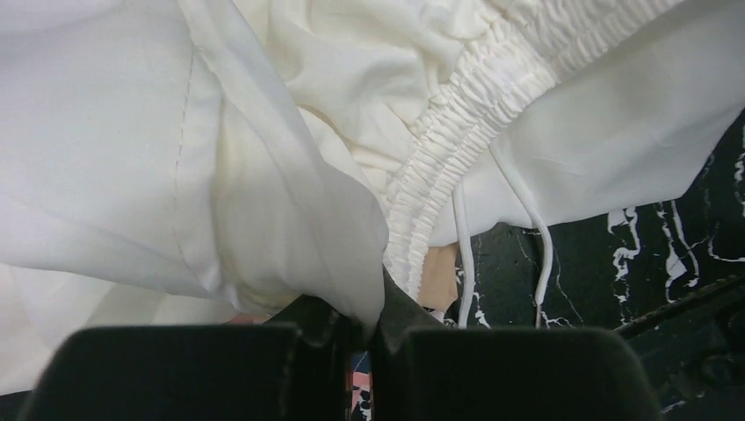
- How far must the jaws travel forward to reach the level of the drawstring near (459,195) in metres?
= 0.051
- Which way is the drawstring near (459,195), left or right of the gripper jaws?
= right
